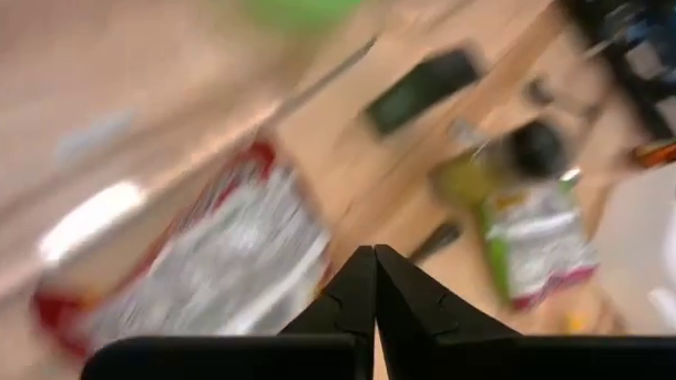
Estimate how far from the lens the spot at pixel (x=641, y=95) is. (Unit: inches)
Around 22.3 inches.

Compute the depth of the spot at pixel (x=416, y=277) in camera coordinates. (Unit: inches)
I'd estimate 3.1 inches.

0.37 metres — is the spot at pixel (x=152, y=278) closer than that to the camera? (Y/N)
Y

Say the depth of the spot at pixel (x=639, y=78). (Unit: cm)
Estimated at 55.8 centimetres.

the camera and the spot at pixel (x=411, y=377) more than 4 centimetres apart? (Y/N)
Y

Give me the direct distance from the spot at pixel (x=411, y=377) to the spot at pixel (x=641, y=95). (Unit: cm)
Approximately 71.3 centimetres.

